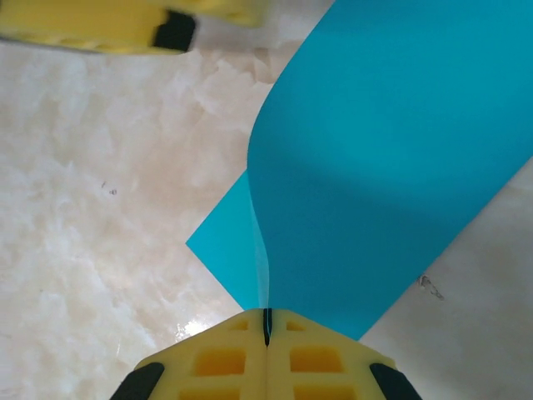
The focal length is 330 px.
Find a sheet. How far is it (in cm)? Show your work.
Position in the image: (391, 167)
Opposite edges: (290, 62), (464, 226)
Size in pixels = √((464 − 290)² + (226 − 62)²) = 239 px
Actual size ≈ 11.5 cm
Depth = focal length × actual size / size in pixels = 330 × 11.5 / 239 = 15.9 cm
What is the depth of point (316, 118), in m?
0.164
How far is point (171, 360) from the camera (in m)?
0.064
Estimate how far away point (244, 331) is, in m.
0.078
